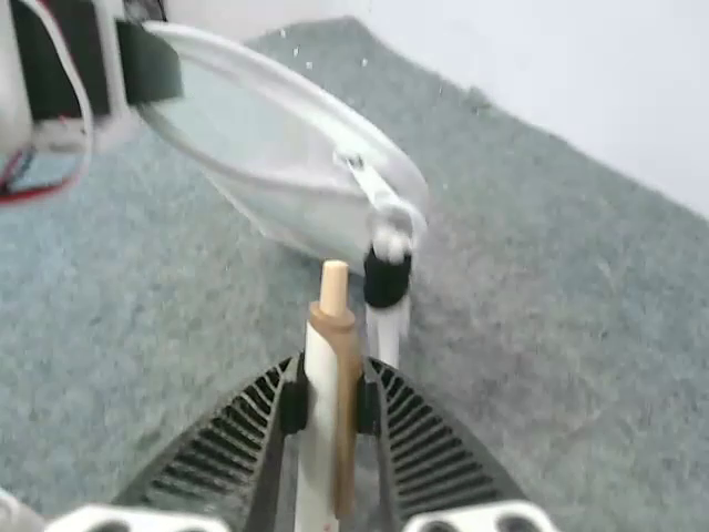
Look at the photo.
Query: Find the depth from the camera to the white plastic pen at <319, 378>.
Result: Somewhere near 12 centimetres.
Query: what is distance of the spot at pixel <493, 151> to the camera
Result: That's 48 centimetres.
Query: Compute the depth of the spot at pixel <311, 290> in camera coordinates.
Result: The depth is 35 centimetres.
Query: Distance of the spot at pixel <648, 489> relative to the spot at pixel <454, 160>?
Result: My estimate is 30 centimetres.
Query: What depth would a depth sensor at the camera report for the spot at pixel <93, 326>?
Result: The camera is 33 centimetres from the spot at pixel <93, 326>.
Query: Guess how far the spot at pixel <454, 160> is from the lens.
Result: I'd say 47 centimetres.
